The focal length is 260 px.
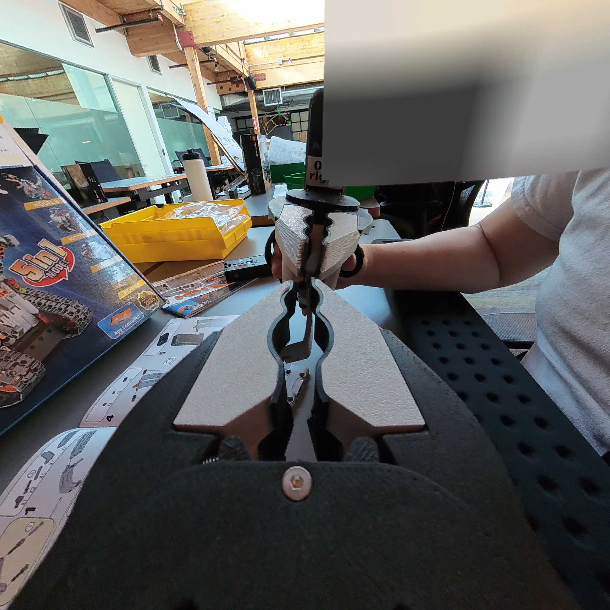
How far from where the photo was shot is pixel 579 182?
228 millimetres

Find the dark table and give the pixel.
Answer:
(363, 303)

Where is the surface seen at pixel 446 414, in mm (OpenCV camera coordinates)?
(37, 29, 67)

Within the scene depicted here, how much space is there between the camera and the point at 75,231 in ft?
1.05

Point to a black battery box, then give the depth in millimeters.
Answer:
[246,269], 487 millimeters

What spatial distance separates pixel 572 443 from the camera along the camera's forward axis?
0.581 ft

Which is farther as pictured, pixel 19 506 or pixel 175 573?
pixel 19 506

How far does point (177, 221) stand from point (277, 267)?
1.380 feet

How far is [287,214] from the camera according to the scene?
201 millimetres

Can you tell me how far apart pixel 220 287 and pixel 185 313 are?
0.10m

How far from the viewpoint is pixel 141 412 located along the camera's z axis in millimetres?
68

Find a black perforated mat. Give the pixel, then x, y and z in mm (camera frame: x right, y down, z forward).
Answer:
(495, 379), at (170, 67, 228)

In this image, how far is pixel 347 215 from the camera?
0.22 metres

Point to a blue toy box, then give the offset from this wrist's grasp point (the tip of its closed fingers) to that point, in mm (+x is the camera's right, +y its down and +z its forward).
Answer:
[66,280], offset (-273, -14, 141)

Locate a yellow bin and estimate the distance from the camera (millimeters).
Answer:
(178,231), 577 millimeters

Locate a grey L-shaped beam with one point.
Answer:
(309, 344)

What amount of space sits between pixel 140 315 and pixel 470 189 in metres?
1.29

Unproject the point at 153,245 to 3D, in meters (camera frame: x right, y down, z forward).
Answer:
(-0.359, -0.141, 0.608)

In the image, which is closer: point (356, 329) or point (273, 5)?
point (356, 329)

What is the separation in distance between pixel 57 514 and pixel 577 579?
308 millimetres

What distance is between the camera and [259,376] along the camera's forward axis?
0.08 metres

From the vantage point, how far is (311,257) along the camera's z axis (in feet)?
0.52

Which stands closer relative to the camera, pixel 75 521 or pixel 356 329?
pixel 75 521
